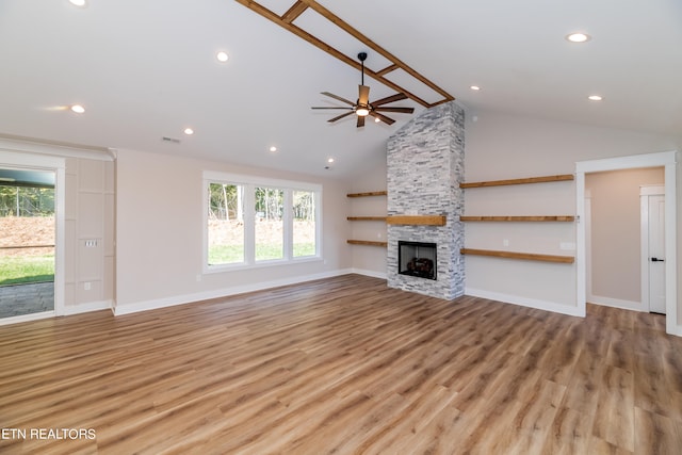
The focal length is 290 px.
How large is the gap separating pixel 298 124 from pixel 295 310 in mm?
3329

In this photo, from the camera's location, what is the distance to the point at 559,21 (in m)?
2.19

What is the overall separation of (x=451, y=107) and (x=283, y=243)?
4783 mm

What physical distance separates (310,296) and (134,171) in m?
3.90

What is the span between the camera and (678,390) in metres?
2.64

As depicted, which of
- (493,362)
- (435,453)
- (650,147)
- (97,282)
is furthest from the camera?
(97,282)

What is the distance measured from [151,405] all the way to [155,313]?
2836mm

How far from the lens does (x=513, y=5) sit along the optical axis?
2184mm

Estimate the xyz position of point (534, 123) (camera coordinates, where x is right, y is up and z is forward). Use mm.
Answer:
(3447, 1861, 5133)

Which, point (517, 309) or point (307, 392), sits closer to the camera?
point (307, 392)

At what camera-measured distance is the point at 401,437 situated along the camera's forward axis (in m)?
2.08

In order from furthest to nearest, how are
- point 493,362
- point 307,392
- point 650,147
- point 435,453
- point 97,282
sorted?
point 97,282 → point 650,147 → point 493,362 → point 307,392 → point 435,453

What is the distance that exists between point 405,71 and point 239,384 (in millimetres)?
4483

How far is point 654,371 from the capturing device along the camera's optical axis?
2.99 meters

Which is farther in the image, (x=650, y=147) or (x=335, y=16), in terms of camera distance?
(x=650, y=147)

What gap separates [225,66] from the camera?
362 centimetres

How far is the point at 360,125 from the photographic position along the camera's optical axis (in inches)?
167

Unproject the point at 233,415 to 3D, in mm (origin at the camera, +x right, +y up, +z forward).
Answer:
(-862, -1510, 2318)

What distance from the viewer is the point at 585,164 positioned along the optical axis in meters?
4.65

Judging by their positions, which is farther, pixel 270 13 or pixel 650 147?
pixel 650 147

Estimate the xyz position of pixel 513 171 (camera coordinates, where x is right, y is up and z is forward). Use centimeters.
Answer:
(323, 106, 540)

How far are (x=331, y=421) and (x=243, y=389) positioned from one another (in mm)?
940

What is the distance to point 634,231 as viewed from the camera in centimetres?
511
